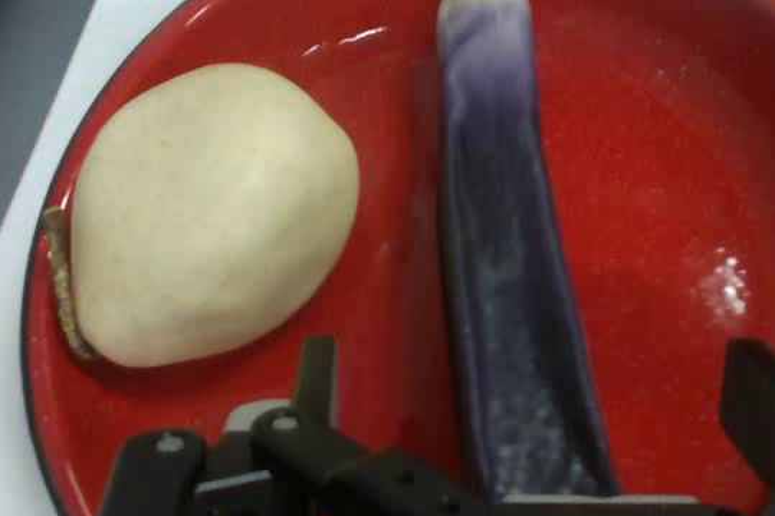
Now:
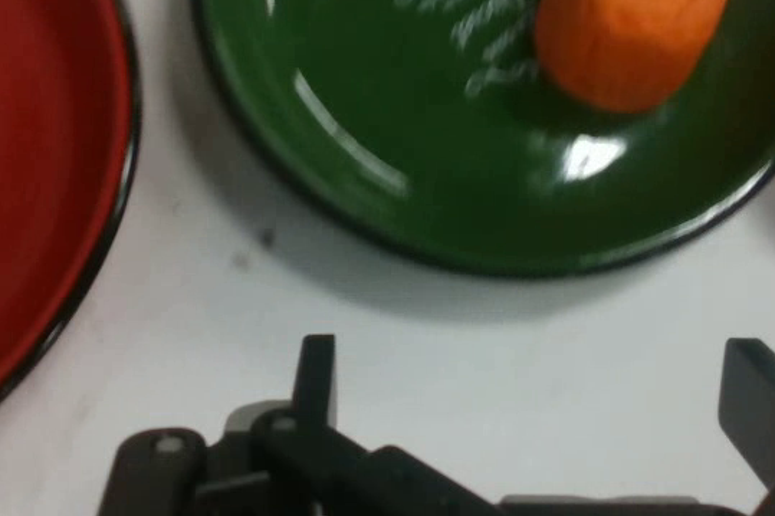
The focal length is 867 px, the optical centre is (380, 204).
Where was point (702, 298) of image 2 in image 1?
out of view
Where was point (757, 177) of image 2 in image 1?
out of view
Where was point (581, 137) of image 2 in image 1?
out of view
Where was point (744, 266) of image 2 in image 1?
out of view
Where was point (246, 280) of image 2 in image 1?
out of view
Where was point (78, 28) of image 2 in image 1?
out of view
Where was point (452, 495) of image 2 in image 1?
on the gripper
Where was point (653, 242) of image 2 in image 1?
out of view
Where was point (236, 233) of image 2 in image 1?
out of view
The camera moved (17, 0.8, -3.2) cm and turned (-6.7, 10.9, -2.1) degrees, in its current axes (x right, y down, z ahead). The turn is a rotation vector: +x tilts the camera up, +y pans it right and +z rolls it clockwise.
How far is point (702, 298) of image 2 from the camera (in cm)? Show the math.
In image 1: out of view, so can't triangulate
Estimated depth ≈ 30.0 cm
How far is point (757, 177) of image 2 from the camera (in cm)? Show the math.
In image 1: out of view, so can't triangulate
Estimated depth ≈ 29.0 cm
